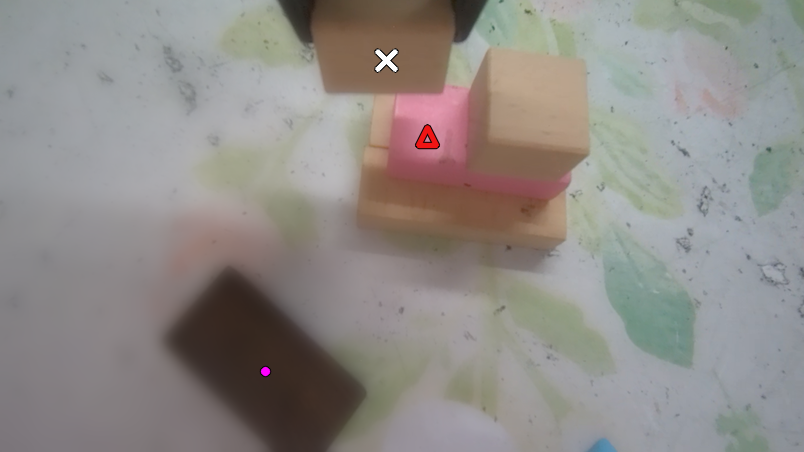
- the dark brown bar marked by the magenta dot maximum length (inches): 2.3
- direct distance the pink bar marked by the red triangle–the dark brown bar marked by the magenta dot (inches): 3.4
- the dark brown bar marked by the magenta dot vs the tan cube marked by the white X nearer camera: tan cube
